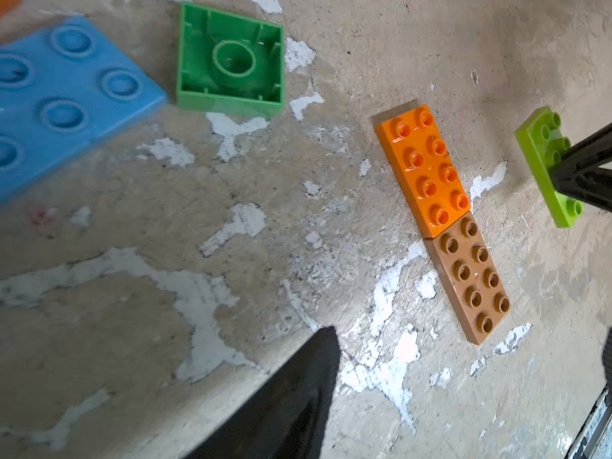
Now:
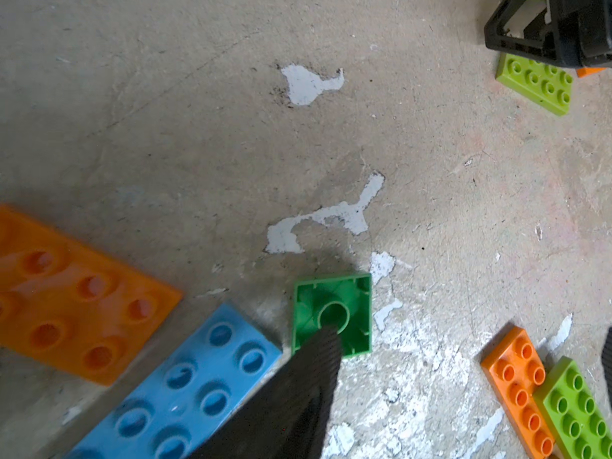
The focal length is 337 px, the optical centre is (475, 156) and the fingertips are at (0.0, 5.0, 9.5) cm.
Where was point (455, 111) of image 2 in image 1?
out of view
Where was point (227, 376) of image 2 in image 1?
[84, 94]
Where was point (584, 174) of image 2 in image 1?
[519, 40]
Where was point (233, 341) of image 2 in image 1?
[94, 57]
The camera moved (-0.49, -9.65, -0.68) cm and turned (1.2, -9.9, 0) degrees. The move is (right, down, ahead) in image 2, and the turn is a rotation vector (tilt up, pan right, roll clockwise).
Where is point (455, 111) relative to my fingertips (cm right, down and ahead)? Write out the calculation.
Match in image 1: out of view, so can't triangulate
Estimated depth ≈ 21.9 cm
Right of the camera ≈ -1.3 cm
Down from the camera ≈ -2.7 cm
Offset = (right, down, depth) − fingertips = (-1.3, -2.7, 21.9) − (0.0, 5.0, 9.5) = (-1.3, -7.7, 12.4) cm
Between the fingers? no
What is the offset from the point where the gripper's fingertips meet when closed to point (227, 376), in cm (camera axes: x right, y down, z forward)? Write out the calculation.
Match in image 1: (84, 94)
Lens distortion: small
Corrected for the turn = (84, 94) rotated by (-1.2, 9.9, 0) degrees = (200, 110)
Parallax in y = 110 − 376 = -266 px
Pixels from centre = 110 − 156 = -46 px
Depth = (focal length × move down − pixels from centre × move ahead) / parallax = (337 × (-9.65) − (-46) × (-0.68)) / (-266) = (-3252.05 − 31.28) / (-266) = -3283.33 / (-266) = 12.3 cm
Right of the camera ≈ -9.1 cm
Down from the camera ≈ 7.6 cm
Offset = (right, down, depth) − fingertips = (-9.1, 7.6, 12.3) − (0.0, 5.0, 9.5) = (-9.1, 2.6, 2.8) cm
Between the fingers? no
